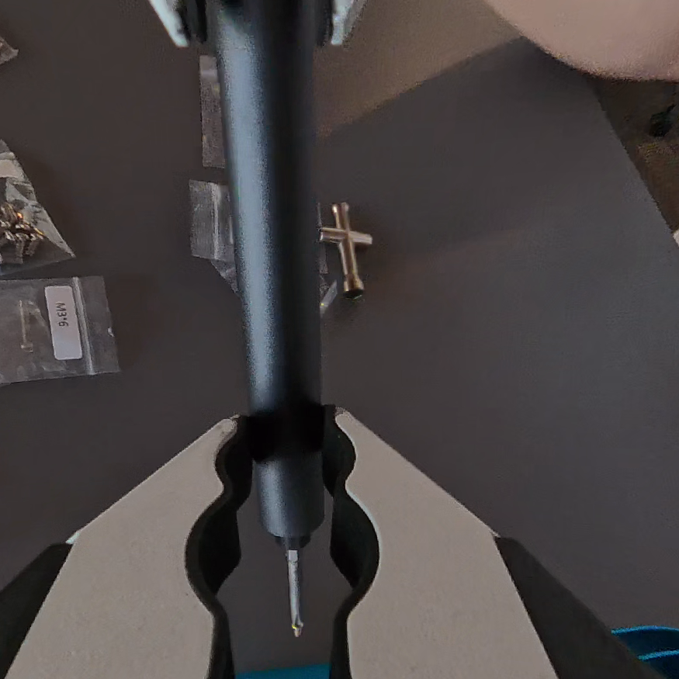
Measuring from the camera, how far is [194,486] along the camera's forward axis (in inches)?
4.03

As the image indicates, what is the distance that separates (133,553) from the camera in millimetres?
86

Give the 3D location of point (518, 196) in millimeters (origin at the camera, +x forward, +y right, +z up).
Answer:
(360, 92, 66)

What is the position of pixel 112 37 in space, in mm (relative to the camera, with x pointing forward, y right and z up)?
(324, -108, 134)

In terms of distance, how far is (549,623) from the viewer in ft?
0.251

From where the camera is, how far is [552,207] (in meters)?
0.364

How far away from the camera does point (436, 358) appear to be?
30.0cm

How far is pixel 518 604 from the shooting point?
7.9 cm

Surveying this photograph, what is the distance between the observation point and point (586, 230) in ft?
1.196

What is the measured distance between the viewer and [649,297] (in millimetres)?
357

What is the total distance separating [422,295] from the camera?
313mm

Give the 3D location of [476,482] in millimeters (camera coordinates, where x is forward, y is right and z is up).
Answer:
(277, 61, -67)
